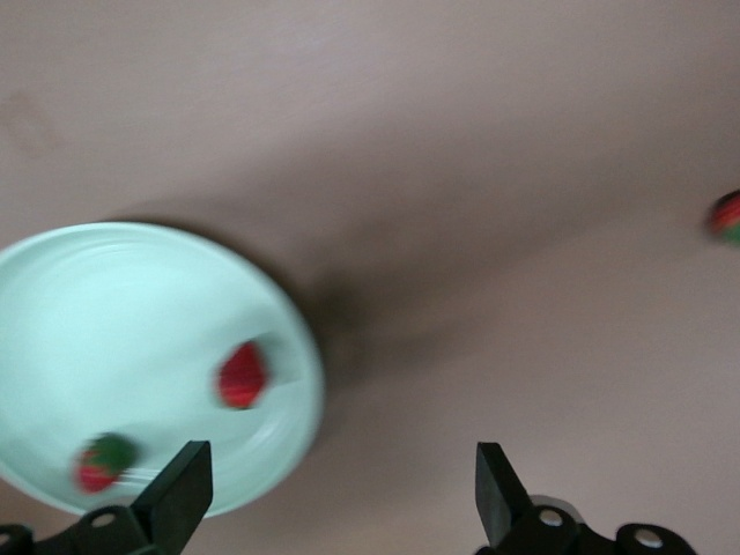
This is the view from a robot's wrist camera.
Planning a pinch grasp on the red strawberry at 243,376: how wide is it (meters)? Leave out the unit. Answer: 0.027
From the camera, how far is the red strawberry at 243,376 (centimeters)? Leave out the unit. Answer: 25.7
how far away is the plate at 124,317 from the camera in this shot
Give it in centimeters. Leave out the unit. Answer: 25.8
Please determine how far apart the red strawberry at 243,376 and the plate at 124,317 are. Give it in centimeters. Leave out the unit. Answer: 7.8
